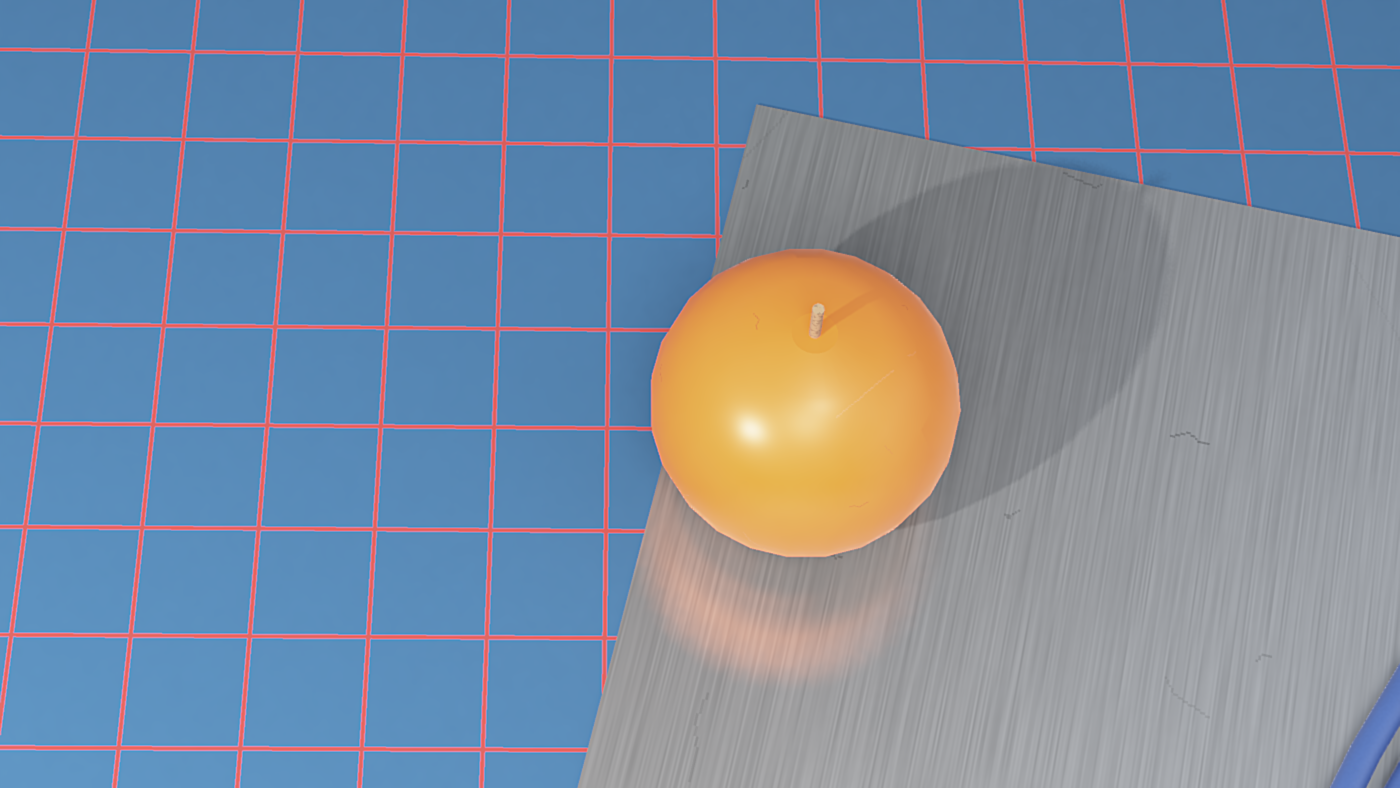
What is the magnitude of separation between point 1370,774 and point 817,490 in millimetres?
136

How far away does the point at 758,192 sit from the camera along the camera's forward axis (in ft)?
1.994

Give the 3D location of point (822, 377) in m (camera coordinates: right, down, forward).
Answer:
(0.025, -0.003, 0.515)

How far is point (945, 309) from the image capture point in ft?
1.949

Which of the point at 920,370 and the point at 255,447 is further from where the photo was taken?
the point at 255,447

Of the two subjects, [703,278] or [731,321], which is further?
[703,278]

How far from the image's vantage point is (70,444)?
1.874ft

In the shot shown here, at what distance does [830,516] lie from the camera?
0.523 metres

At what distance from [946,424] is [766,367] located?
0.140 ft

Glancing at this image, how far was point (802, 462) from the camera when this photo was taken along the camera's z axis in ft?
1.691

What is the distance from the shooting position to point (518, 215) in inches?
23.76

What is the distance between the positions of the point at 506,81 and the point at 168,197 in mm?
88

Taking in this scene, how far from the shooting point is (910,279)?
1.961ft

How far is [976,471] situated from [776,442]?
0.077 metres

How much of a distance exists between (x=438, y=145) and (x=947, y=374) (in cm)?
15.2

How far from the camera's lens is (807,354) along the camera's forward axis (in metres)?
0.516

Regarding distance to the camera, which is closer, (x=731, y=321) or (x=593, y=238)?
(x=731, y=321)

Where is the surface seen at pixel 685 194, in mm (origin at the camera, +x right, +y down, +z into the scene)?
(-4, -48, 608)

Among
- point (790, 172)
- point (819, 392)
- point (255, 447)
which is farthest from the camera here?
point (790, 172)

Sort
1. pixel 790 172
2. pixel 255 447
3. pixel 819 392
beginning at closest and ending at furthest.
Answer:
pixel 819 392 → pixel 255 447 → pixel 790 172

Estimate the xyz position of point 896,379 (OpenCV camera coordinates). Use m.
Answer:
(0.041, -0.003, 0.519)

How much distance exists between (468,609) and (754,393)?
8.8cm

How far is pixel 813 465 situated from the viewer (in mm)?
516
